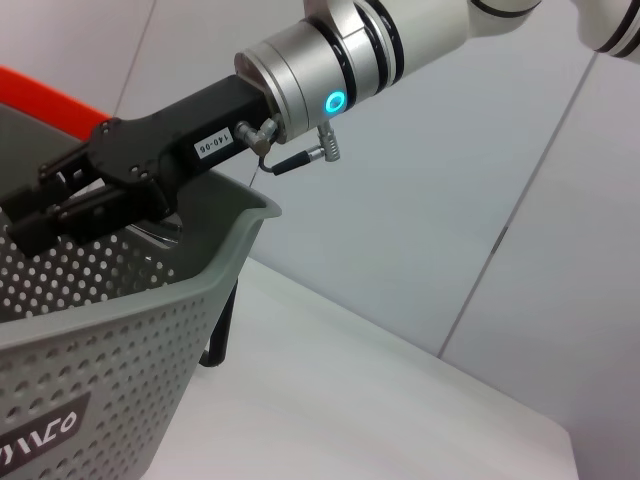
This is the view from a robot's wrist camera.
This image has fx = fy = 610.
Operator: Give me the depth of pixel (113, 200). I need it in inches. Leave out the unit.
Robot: 12.9
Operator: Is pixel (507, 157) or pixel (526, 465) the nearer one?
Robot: pixel (526, 465)
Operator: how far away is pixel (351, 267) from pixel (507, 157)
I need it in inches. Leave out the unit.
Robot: 10.7
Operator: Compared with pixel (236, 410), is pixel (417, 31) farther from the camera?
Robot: No
